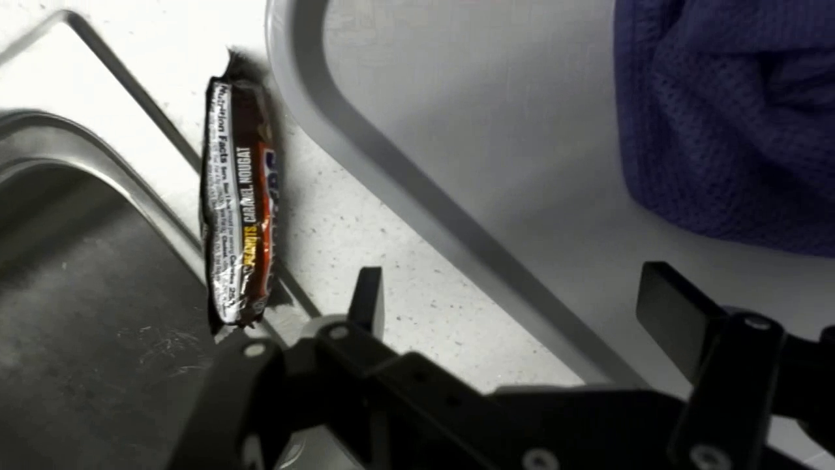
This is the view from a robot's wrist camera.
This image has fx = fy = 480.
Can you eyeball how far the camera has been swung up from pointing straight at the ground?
24°.
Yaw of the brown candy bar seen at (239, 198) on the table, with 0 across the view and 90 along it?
83°.
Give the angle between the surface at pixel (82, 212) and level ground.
29°.
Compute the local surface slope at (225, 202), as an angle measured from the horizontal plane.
18°.
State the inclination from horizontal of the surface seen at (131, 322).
2°.
